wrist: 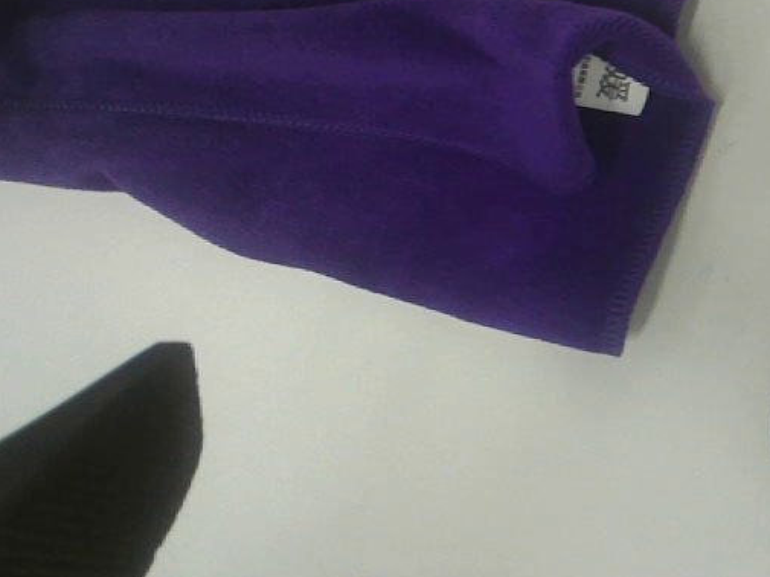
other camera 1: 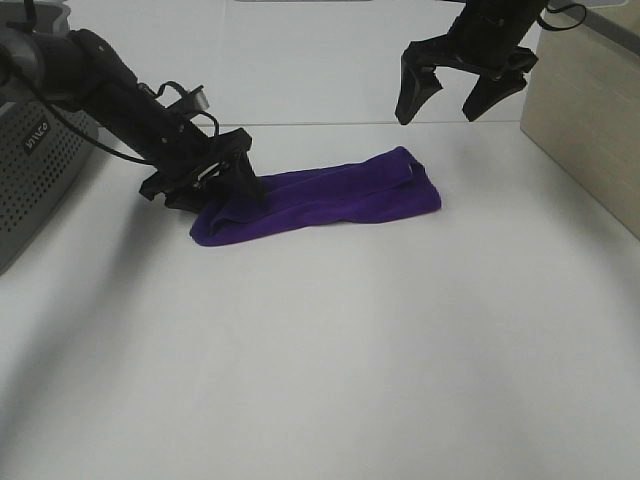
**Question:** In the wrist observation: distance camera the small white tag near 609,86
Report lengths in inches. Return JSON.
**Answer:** {"answer_in": 10.0}

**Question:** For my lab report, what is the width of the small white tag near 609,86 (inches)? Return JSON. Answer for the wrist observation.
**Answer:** {"answer_in": 0.6}

